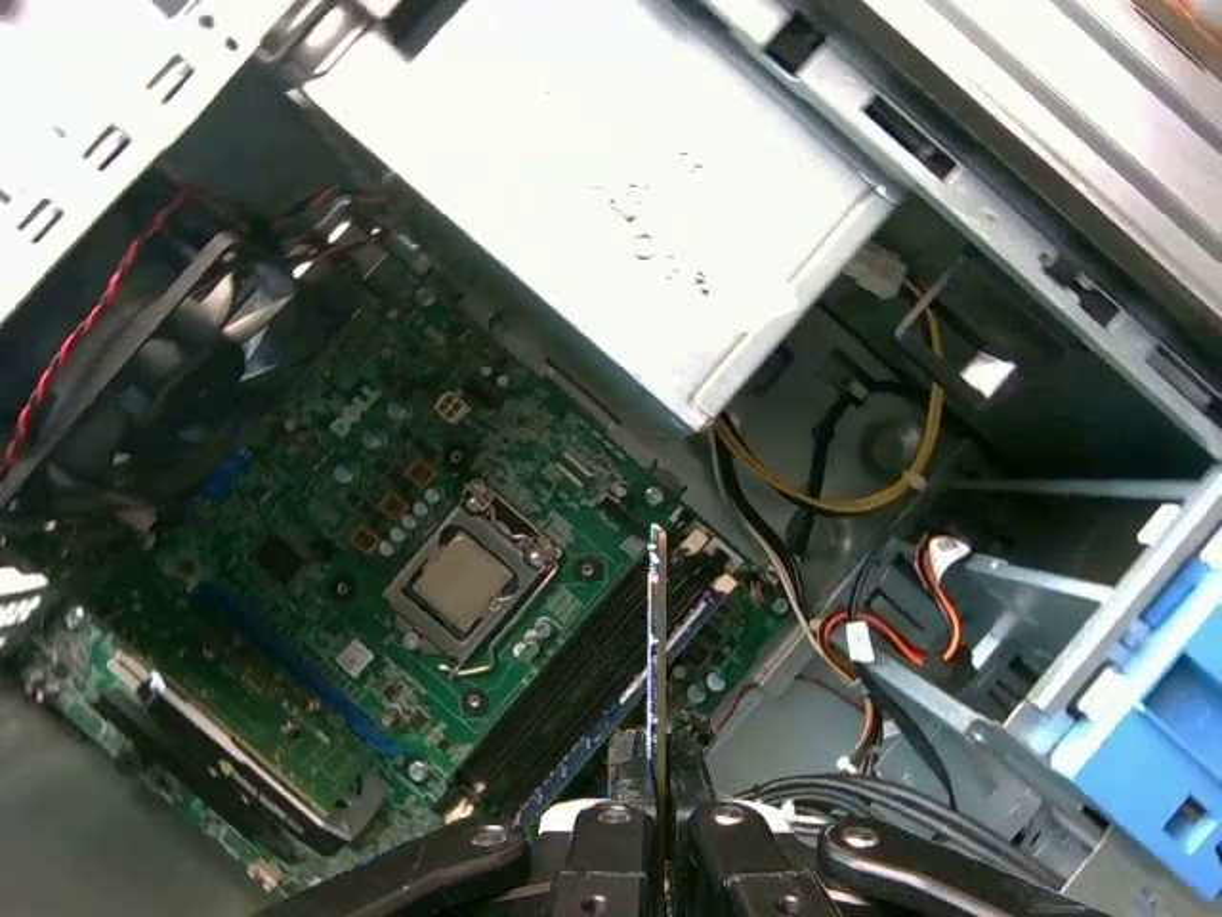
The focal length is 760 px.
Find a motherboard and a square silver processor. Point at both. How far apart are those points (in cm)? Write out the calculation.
Motherboard: pixel (371, 644), depth ≈ 32.7 cm
Square silver processor: pixel (485, 562), depth ≈ 32.2 cm
Offset across the image ≈ 6.2 cm
Depth offset = 32.7 − 32.2 = 0.5 cm
Distance = √(offset across the image² + depth offset²) = √(6.2² + 0.5²) = 6.2 cm
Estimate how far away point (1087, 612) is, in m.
0.212
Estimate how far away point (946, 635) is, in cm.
33.7
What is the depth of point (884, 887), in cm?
9.5
